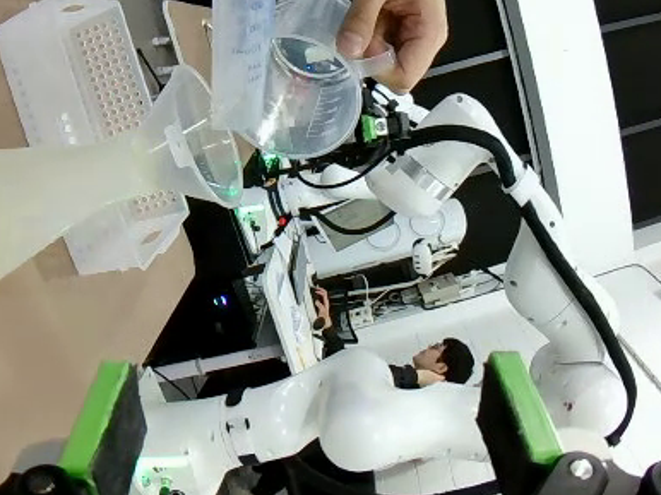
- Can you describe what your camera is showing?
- In a sideways view of a lab, a person's hand holds a clear measuring cup near a funnel, with white robot arms and a dark-haired person in the background.
- Depth to the flask near (28,214), please. Tell me briefly.
- Roughly 0.39 metres from the viewpoint.
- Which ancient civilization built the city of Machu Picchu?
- The Inca built Machu Picchu, in the 15th century.
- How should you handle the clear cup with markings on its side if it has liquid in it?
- Hold it firmly by the handle, keep it upright and tilt it slowly when pouring.
- From the camera, how far is the spot at (382,281)? Tell me briefly.
- Roughly 4.77 metres.
- Depth reading at the spot at (11,348)? Answer in a sentence.
- I'd estimate 0.45 metres.
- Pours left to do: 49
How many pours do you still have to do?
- 49 pours
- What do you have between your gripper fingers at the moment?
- Nothing, they're empty.
